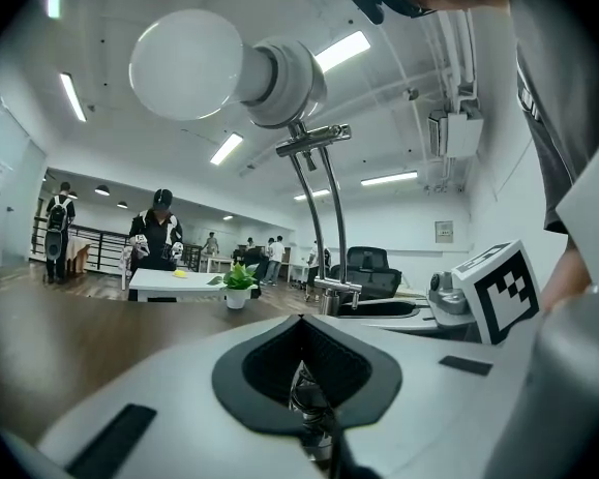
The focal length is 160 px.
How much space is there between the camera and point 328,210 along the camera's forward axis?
4.941 m

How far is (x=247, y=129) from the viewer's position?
277.3 cm

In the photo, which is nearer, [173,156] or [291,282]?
[173,156]

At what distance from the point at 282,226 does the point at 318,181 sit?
74.39 inches

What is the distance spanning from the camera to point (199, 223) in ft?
15.235

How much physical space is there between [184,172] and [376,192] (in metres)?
5.242

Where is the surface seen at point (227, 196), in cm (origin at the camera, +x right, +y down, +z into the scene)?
(-208.5, -126.4, 418.3)

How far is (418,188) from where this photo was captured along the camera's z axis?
11.422 ft

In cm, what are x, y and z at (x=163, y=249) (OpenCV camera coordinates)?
(-121.0, 8.8, 113.0)

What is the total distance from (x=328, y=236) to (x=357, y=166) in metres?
2.228

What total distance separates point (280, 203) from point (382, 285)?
4886 millimetres

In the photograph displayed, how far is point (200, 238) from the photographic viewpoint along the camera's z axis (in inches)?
184.68

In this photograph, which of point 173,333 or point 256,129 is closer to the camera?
point 173,333

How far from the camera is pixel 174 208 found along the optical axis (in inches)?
159.98

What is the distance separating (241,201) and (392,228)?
4395 mm

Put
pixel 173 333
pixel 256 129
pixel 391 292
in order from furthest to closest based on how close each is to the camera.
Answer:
pixel 256 129, pixel 391 292, pixel 173 333

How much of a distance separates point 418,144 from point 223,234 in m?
5.891

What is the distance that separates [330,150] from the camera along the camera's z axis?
10.372 feet

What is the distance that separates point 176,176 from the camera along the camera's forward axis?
3.147 meters

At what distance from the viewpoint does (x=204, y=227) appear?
475.3 cm

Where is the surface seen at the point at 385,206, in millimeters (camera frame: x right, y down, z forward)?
(2393, -930, 4014)

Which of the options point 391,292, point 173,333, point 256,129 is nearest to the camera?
point 173,333

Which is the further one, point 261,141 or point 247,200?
point 247,200
